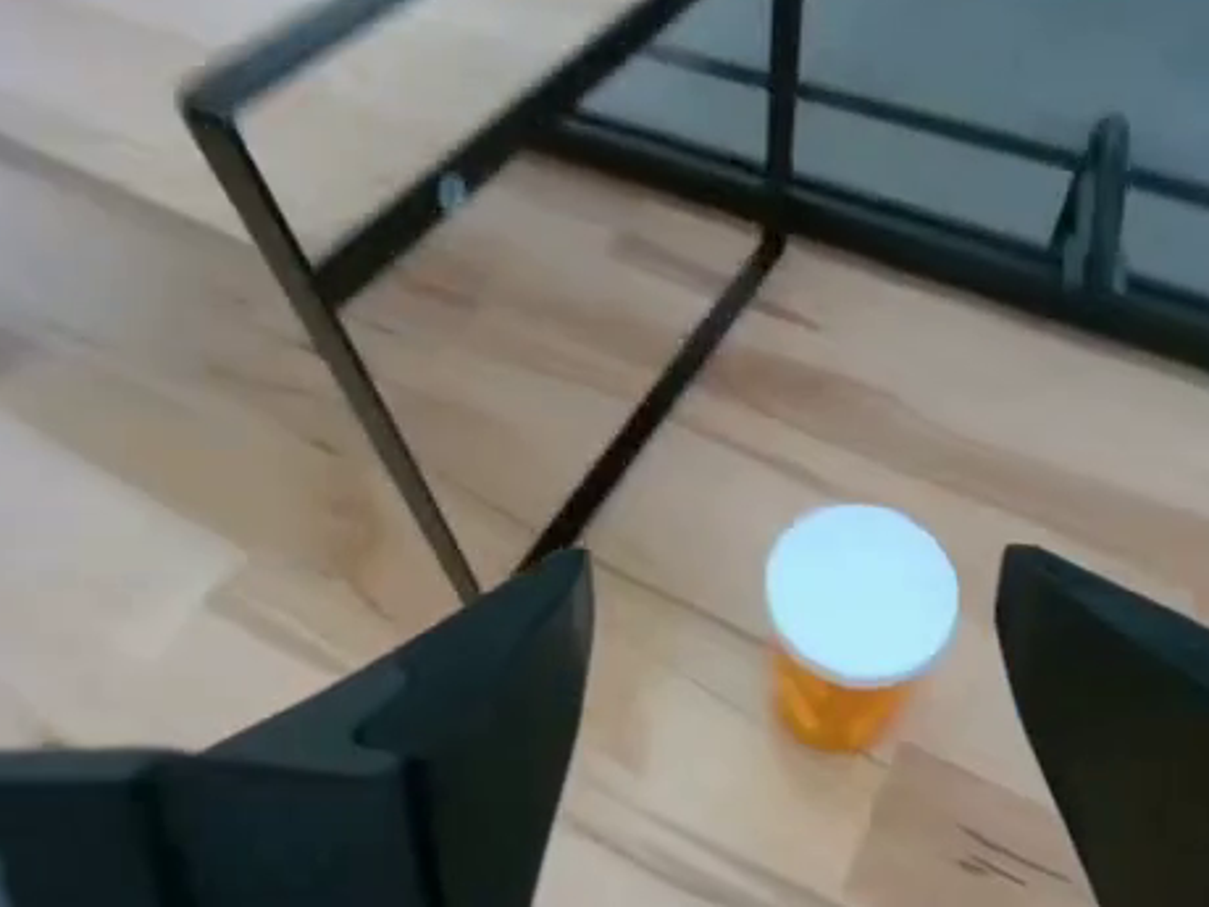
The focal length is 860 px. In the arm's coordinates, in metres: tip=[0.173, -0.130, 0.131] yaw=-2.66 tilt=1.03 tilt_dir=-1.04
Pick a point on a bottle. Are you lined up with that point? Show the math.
Bottle: at (860, 627)
Where the gripper would land, going straight down: (802, 856)
Error right in the picture ~ 0.015 m
Error up in the picture ~ 0.033 m
Picture right, in the arm's axes = (cos(yaw), sin(yaw)) = (cos(-2.66), sin(-2.66)) = (-0.886, -0.463)
Picture up, in the arm's axes = (-sin(yaw), cos(yaw)) = (0.463, -0.886)
Move = error right * picture right + error up * picture up = 0.015 * (-0.886, -0.463) + 0.033 * (0.463, -0.886) = (0.002, -0.036) m
New position = tip + move = (0.173, -0.130) + (0.002, -0.036) = (0.175, -0.166) m
Distance to move = sqrt(0.002**2 + (-0.036)**2) = 0.036 m
Lined up (within 0.02 m)? 0.036 >= 0.02, so no
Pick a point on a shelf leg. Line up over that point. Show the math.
Shelf leg: at (340, 356)
Where the gripper would land, going straight down: (802, 856)
Error right in the picture ~ -0.087 m
Error up in the picture ~ 0.062 m
Picture right, in the arm's axes = (cos(yaw), sin(yaw)) = (cos(-2.66), sin(-2.66)) = (-0.886, -0.463)
Picture up, in the arm's axes = (-sin(yaw), cos(yaw)) = (0.463, -0.886)
Move = error right * picture right + error up * picture up = -0.087 * (-0.886, -0.463) + 0.062 * (0.463, -0.886) = (0.106, -0.015) m
New position = tip + move = (0.173, -0.130) + (0.106, -0.015) = (0.279, -0.145) m
Distance to move = sqrt(0.106**2 + (-0.015)**2) = 0.107 m
Already lined up (within 0.02 m)? 0.107 >= 0.02, so no
